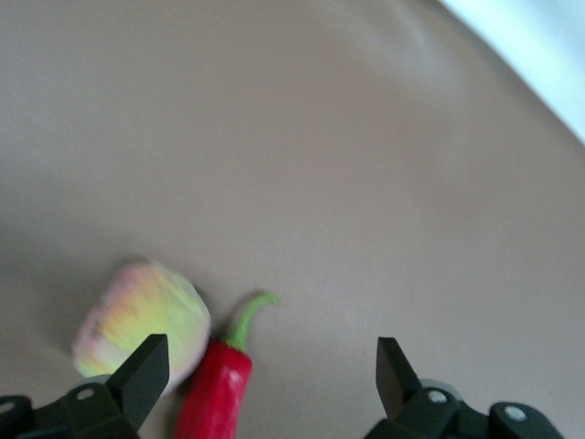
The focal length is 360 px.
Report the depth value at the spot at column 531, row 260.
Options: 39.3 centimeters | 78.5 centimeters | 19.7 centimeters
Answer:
39.3 centimeters
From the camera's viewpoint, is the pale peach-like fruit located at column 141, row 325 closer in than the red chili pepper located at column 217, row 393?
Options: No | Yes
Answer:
Yes
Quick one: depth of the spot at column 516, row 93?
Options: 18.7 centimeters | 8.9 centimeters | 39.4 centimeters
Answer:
39.4 centimeters
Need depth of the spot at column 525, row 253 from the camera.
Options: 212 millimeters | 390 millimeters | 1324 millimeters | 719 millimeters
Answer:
390 millimeters
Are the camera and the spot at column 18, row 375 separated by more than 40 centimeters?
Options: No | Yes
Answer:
No
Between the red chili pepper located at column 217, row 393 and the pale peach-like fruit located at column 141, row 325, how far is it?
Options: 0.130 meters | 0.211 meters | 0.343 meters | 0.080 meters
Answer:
0.080 meters
